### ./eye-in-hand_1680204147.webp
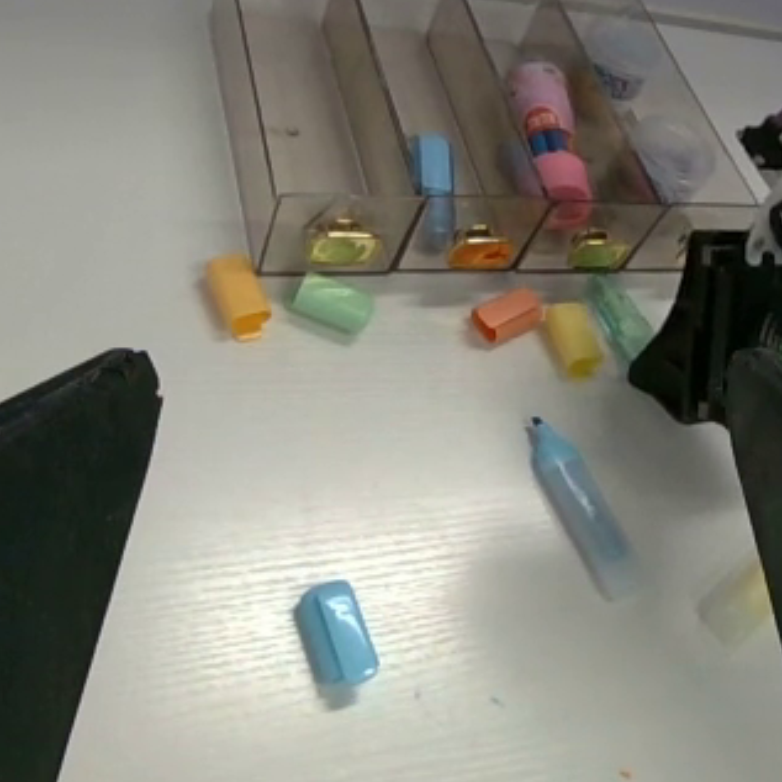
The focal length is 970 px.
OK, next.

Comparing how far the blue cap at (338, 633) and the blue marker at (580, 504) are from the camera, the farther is the blue marker.
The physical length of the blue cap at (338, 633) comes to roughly forty-four millimetres.
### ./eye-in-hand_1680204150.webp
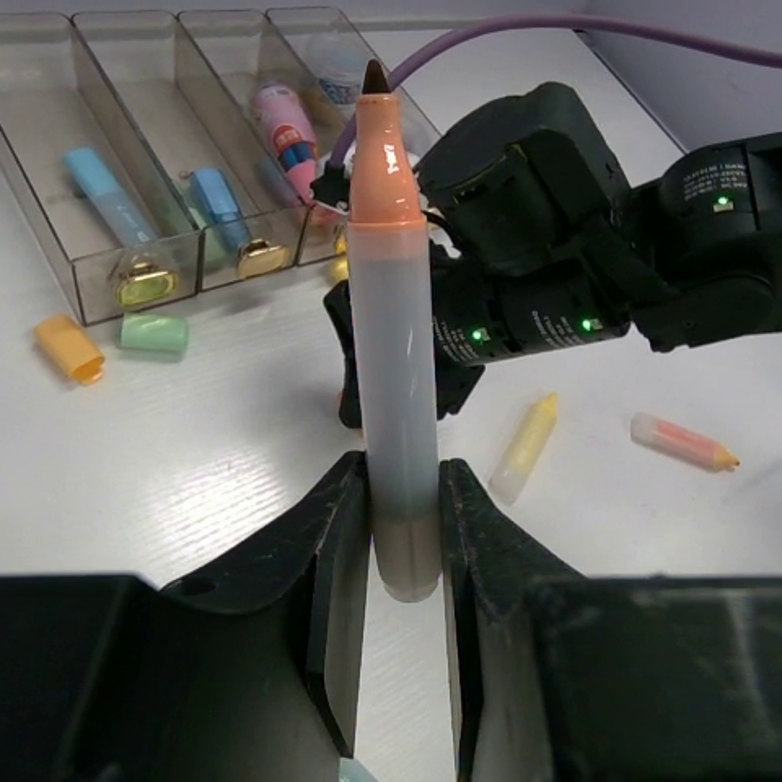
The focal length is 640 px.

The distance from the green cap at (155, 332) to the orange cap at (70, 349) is forty-nine millimetres.
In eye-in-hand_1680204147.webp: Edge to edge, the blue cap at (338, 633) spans twenty-seven millimetres.
